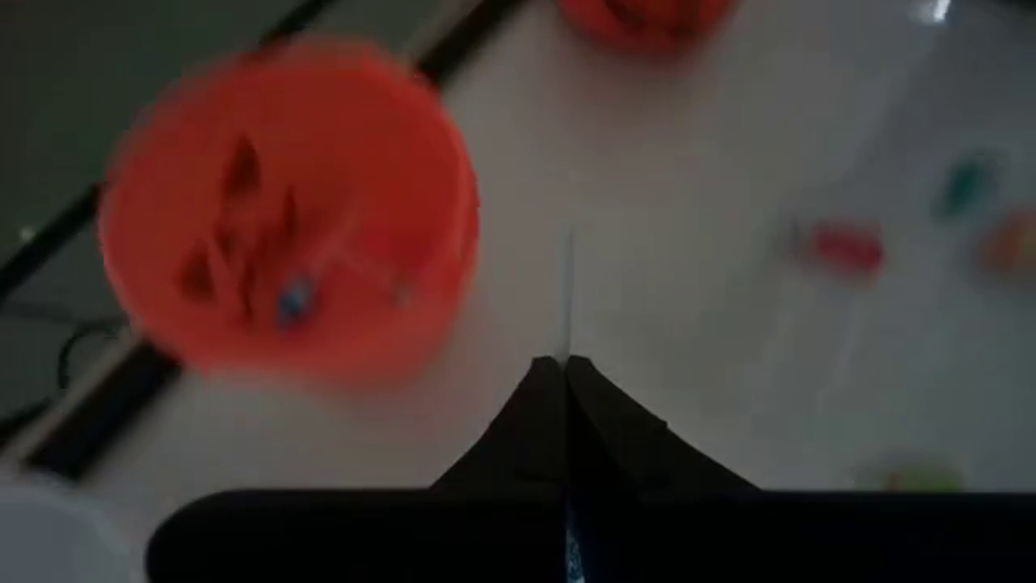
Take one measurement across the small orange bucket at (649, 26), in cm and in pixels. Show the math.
True size ~ 9.5 cm
Edges: (578, 27), (716, 27)
Size in pixels = 716 - 578 = 138 px
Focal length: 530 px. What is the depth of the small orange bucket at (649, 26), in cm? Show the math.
Distance = focal length * true size / size in pixels = 530 * 9.5 / 138 = 36.5 cm
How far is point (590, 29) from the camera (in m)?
0.379
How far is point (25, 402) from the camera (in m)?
1.127
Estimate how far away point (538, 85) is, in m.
0.373
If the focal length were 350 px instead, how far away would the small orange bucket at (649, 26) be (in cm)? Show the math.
Distance = focal length * true size / size in pixels = 350 * 9.5 / 138 = 24.1 cm
